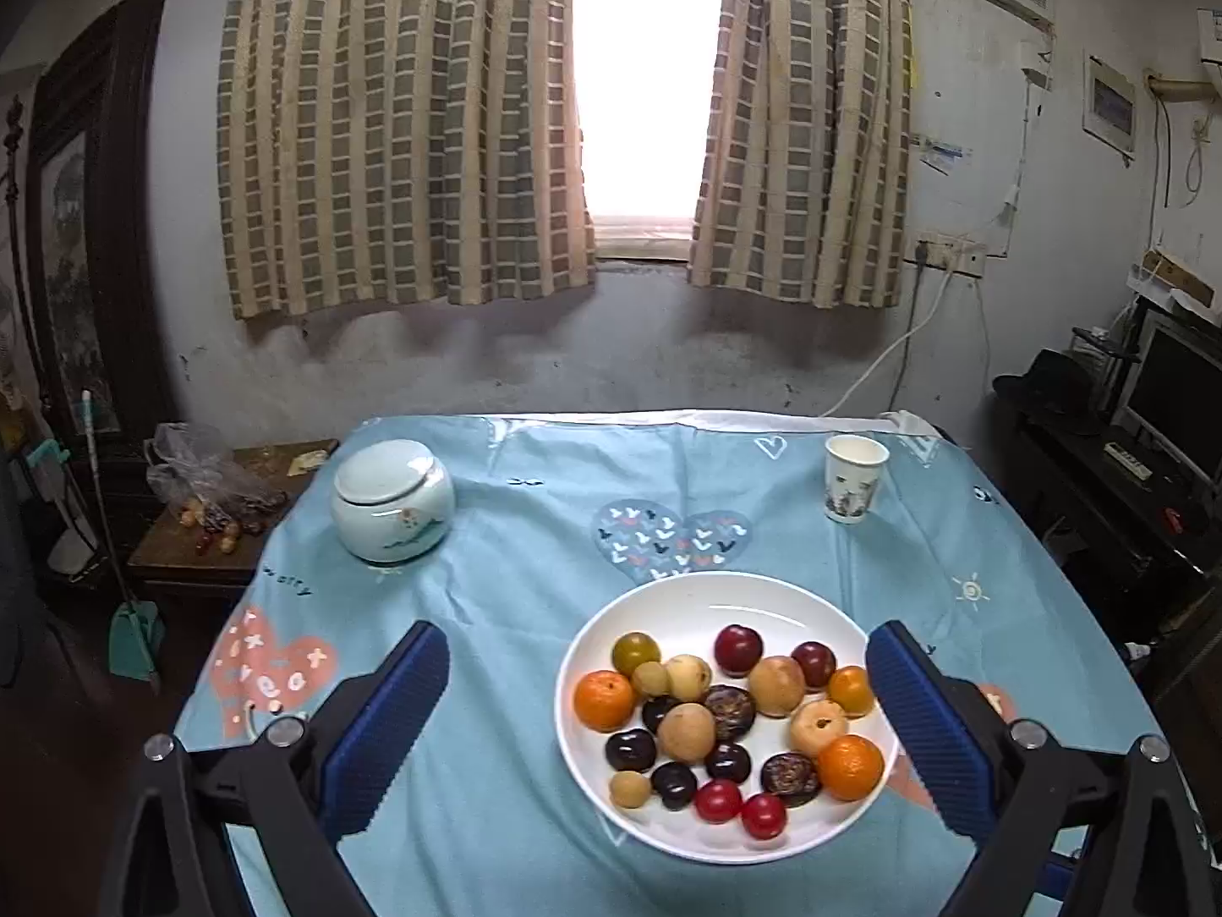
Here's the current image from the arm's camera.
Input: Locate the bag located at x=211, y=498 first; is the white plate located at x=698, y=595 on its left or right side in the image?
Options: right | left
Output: right
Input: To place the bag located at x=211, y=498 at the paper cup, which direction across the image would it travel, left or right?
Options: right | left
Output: right
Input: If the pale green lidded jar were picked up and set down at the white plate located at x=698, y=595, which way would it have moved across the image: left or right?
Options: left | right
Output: right
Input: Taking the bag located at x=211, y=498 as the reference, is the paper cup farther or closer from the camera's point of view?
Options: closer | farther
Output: closer
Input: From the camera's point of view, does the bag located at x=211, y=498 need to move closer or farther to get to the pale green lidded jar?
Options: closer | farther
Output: closer
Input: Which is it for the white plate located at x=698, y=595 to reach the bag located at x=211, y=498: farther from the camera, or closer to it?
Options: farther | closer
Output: farther
